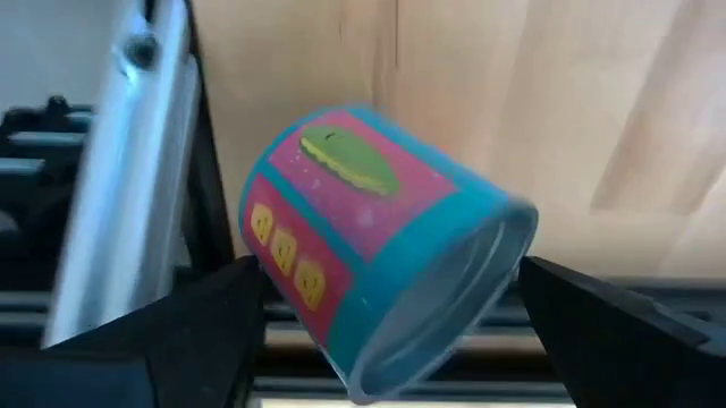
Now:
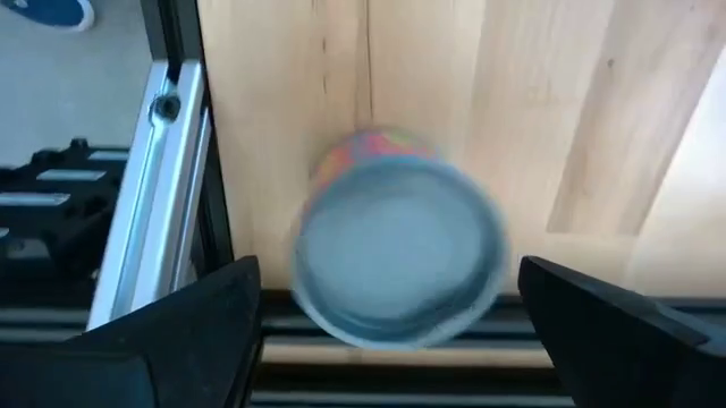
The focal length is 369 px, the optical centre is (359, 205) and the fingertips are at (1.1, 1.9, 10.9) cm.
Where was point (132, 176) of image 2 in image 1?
[102, 137]
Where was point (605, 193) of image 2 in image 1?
[661, 167]
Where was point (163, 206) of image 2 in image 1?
[142, 175]
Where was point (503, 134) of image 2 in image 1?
[550, 98]
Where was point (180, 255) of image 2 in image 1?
[166, 233]
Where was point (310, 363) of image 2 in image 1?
[314, 347]
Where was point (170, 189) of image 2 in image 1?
[150, 154]
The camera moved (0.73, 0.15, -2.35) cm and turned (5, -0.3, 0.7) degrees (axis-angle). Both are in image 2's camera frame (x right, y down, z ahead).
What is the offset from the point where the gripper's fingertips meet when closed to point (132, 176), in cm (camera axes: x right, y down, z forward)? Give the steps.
Match in image 1: (102, 137)
Lens distortion: small
Corrected for the turn = (102, 137) rotated by (-5, 0.3, -0.7) degrees = (107, 173)
Parallax in x = 107 - 132 = -25 px
Pixels from centre = 107 - 359 = -252 px
Depth = (focal length * move right - pixels from centre * move ahead) / parallax = (369 * 0.73 - (-252) * (-2.35)) / (-25) = (269.37 - 592.2) / (-25) = -322.83 / (-25) = 12.9 cm
Right of the camera = (x - centre x) * depth / focal length = (132 - 359) * 12.9 / 369 = -7.9 cm
Down from the camera = (y - centre y) * depth / focal length = (176 - 205) * 12.9 / 369 = -1.0 cm
Offset = (right, down, depth) - fingertips = (-7.9, -1.0, 12.9) - (1.1, 1.9, 10.9) = (-9.0, -2.9, 2.0) cm
Between the fingers? no
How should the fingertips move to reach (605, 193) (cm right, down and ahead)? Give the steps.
Match in image 1: (661, 167)
Lens distortion: small
Corrected for the turn = (661, 167) rotated by (-5, 0.3, -0.7) degrees = (662, 196)
Parallax in x = 662 - 605 = 57 px
Pixels from centre = 662 - 359 = 303 px
Depth = (focal length * move right - pixels from centre * move ahead) / parallax = (369 * 0.73 - 303 * (-2.35)) / 57 = (269.37 - (-712.05)) / 57 = 981.42 / 57 = 17.2 cm
Right of the camera = (x - centre x) * depth / focal length = (605 - 359) * 17.2 / 369 = 11.5 cm
Down from the camera = (y - centre y) * depth / focal length = (193 - 205) * 17.2 / 369 = -0.6 cm
Offset = (right, down, depth) - fingertips = (11.5, -0.6, 17.2) - (1.1, 1.9, 10.9) = (10.4, -2.5, 6.3) cm
Between the fingers? no
